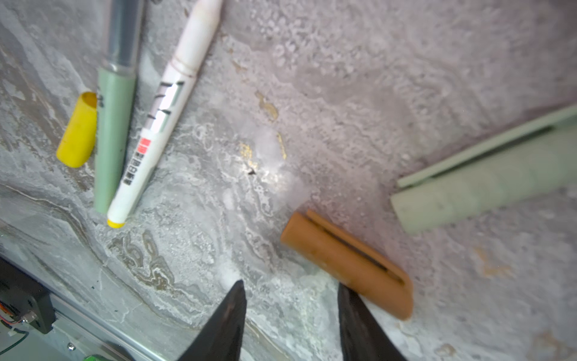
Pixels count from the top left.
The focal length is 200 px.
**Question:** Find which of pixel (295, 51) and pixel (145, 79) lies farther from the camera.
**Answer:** Pixel (145, 79) lies farther out.

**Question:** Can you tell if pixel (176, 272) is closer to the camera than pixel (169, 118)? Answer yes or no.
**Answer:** No.

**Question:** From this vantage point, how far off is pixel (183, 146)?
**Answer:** The camera is 0.094 metres from pixel (183, 146).

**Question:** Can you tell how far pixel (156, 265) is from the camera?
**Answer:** Roughly 0.133 metres from the viewpoint.

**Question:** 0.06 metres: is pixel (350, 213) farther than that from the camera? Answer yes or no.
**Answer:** Yes.

